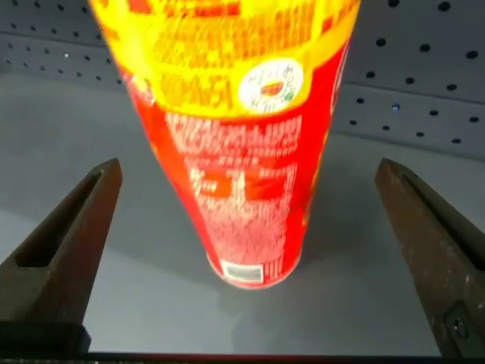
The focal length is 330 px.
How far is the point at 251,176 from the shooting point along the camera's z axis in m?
0.103

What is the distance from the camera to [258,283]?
20.8 cm

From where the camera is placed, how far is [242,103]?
0.075m

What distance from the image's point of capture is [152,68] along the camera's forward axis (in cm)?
7.0

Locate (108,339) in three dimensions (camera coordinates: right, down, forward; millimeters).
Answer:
(-84, 98, 203)

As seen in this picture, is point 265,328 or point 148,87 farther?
point 265,328

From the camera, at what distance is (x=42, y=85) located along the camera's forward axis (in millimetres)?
344

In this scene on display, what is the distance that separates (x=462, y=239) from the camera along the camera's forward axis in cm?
8.8

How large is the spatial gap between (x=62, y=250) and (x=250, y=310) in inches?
6.10

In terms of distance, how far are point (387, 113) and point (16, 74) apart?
38.2 centimetres

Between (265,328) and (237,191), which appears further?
(265,328)

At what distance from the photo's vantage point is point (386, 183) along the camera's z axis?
11.9 cm

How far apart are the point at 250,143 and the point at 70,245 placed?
0.053 m

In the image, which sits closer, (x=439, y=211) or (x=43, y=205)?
(x=439, y=211)

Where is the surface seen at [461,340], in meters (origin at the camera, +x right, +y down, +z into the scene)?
(0.050, 0.037, 0.081)

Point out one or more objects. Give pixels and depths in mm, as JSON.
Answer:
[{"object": "red can", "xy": [237, 202], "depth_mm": 116}, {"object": "shelf", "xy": [142, 302], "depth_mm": 215}]

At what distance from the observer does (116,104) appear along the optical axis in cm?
32.0

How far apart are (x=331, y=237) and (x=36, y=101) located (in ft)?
1.028
